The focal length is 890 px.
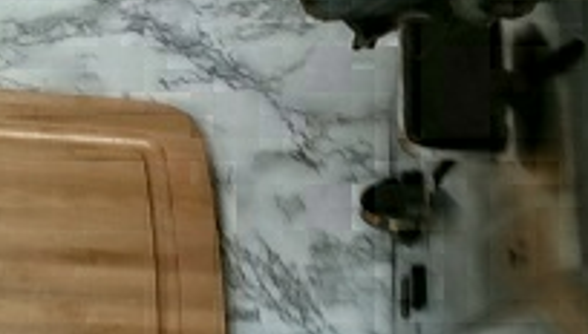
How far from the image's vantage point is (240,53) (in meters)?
0.403

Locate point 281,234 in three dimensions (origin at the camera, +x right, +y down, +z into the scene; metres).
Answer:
(-0.005, 0.029, 0.375)

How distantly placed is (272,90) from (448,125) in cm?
17.7

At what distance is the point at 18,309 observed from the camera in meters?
0.330

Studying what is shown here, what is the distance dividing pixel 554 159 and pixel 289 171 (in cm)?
17.2

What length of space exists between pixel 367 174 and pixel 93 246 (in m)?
0.123

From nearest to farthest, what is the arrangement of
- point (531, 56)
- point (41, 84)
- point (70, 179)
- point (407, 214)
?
point (531, 56)
point (407, 214)
point (70, 179)
point (41, 84)

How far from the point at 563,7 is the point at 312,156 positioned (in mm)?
171

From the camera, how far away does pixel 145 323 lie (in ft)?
1.100

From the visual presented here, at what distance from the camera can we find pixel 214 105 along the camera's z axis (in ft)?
1.287

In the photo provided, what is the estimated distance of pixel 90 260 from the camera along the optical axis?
1.120ft

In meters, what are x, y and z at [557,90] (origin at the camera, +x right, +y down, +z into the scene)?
(0.066, -0.019, 0.230)

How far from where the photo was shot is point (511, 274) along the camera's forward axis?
0.233 meters

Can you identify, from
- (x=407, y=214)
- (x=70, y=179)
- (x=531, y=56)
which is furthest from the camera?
(x=70, y=179)

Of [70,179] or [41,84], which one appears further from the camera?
[41,84]

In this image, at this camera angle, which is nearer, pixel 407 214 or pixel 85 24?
pixel 407 214

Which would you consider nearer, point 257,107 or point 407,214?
point 407,214

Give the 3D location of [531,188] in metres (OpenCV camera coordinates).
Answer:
(0.060, 0.006, 0.231)

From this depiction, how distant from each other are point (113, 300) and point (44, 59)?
0.119 m

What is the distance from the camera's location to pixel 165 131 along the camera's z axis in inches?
14.40

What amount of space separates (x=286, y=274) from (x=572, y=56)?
17.4 cm

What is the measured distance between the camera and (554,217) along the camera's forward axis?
0.725 feet

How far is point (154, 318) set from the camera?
33.7 cm
